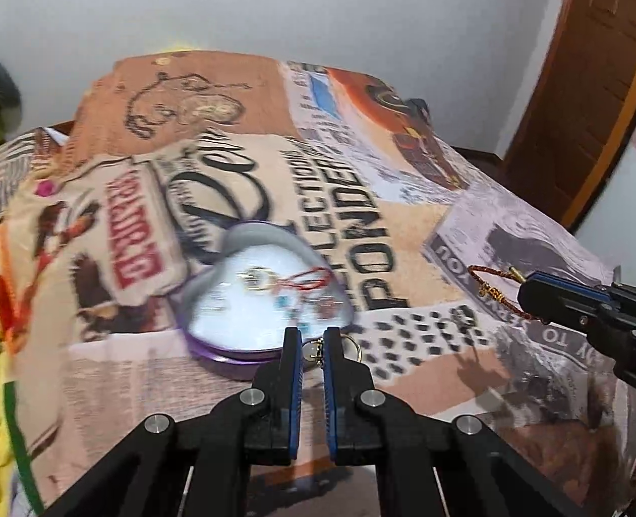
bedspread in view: True
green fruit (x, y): Green fruit not visible
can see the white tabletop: False
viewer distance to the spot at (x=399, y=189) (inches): 12.7
